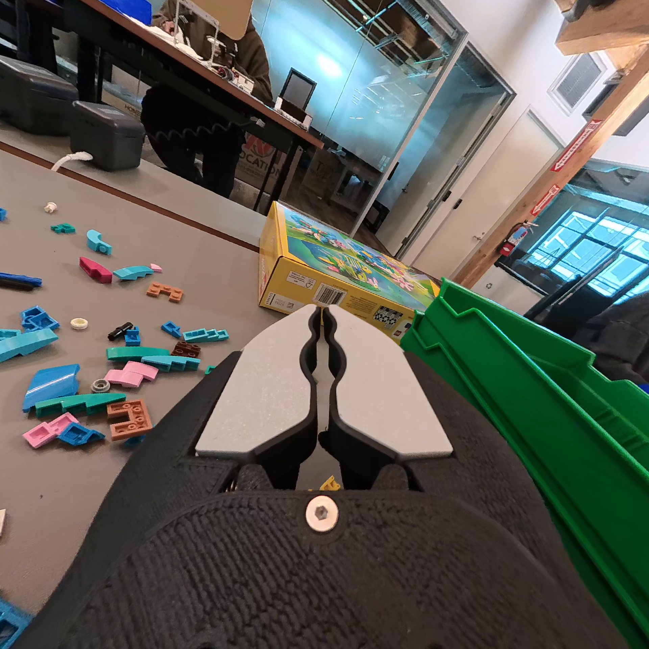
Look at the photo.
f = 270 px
How far back is point (117, 70) relative to point (215, 182), as seen by the camera? Report lengths in cm.
Answer:
92.5
Compare the depth of point (489, 315) and point (370, 372). Which is farther?
Answer:
point (489, 315)
distance from camera to point (99, 273)? Report lengths in cm.
Answer:
20.3
Tell me the distance from the viewpoint to point (4, 70). Report lengths in cm.
Answer:
28.5
Report the point-to-point distance between point (99, 273) and point (4, 70). Report lengths in cm.
Answer:
29.5
Looking at this photo, what's the depth of point (230, 96)? Report lengths in cm.
Answer:
126.2
